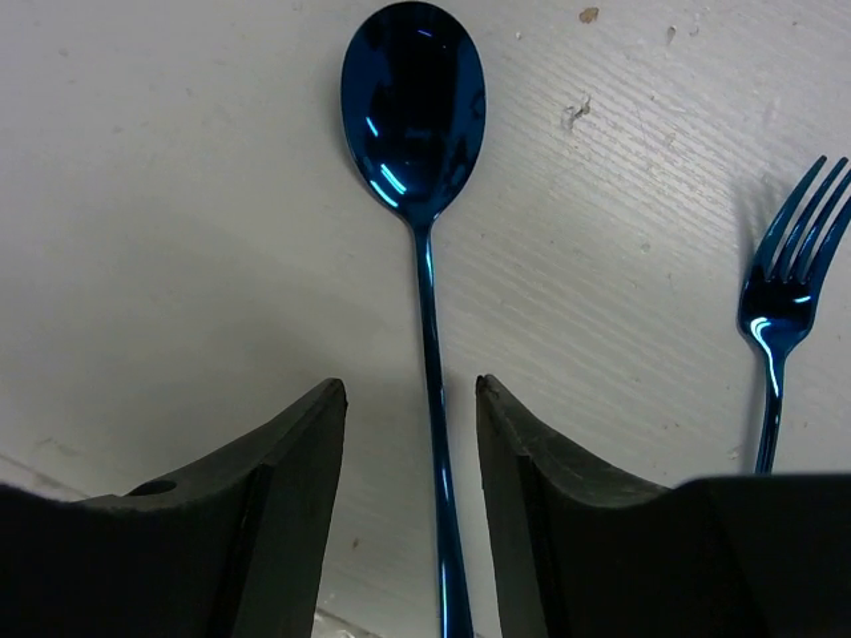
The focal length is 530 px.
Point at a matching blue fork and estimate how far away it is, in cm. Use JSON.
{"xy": [785, 313], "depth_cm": 16.0}
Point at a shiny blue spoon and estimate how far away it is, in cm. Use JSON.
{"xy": [412, 113], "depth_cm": 14.5}
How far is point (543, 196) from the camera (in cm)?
15.8
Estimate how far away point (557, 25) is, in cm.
15.1
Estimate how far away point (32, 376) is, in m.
0.167
